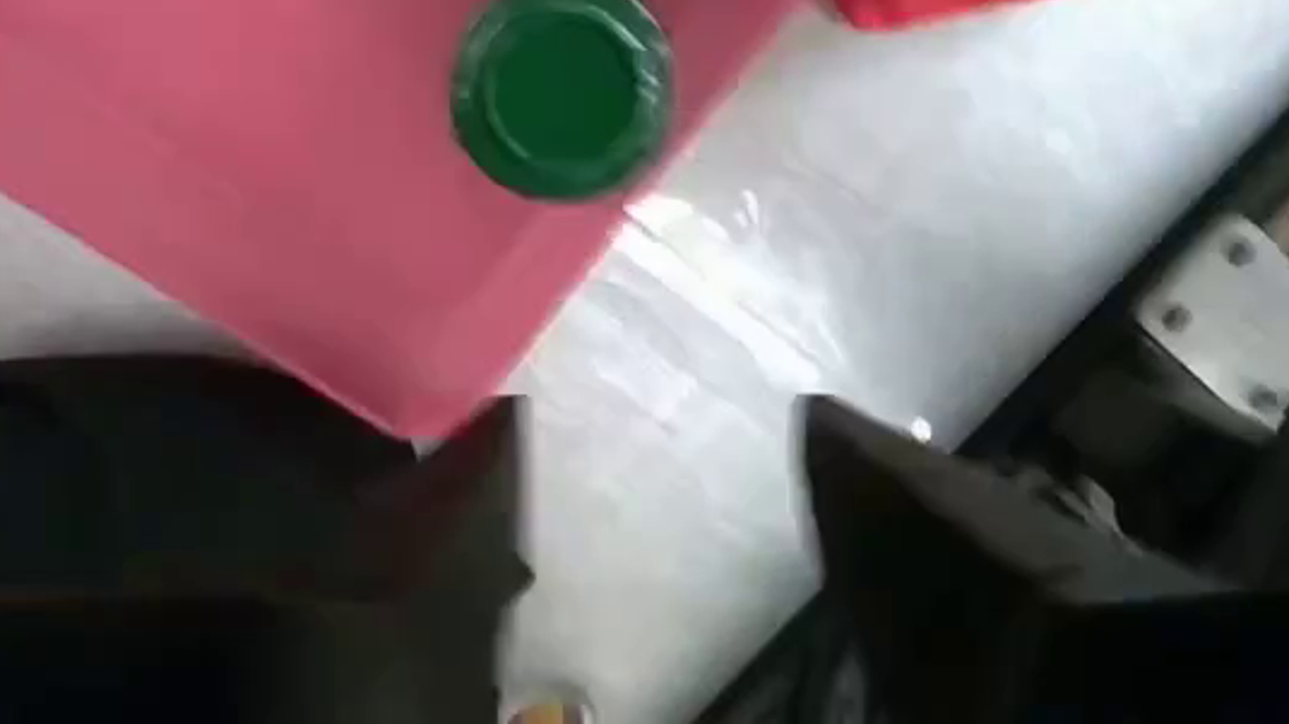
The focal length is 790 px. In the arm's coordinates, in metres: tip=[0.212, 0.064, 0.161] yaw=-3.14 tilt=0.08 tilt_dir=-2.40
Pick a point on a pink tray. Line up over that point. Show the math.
Pink tray: pixel (155, 30)
Spot straight below the gripper: (595, 200)
Error right in the image ~ -0.138 m
Error up in the image ~ 0.055 m
Image right, in the arm's axes = (cos(yaw), sin(yaw)) = (cos(-3.14), sin(-3.14)) = (-1.000, -0.002)
Image up, in the arm's axes = (-sin(yaw), cos(yaw)) = (0.002, -1.000)
Move = error right * image right + error up * image up = -0.138 * (-1.000, -0.002) + 0.055 * (0.002, -1.000) = (0.138, -0.055) m
Target = tip + move = (0.212, 0.064) + (0.138, -0.055) = (0.350, 0.009) m
Distance to move = sqrt(0.138**2 + (-0.055)**2) = 0.149 m
Lined up already (within 0.02 m)? 0.149 >= 0.02, so no
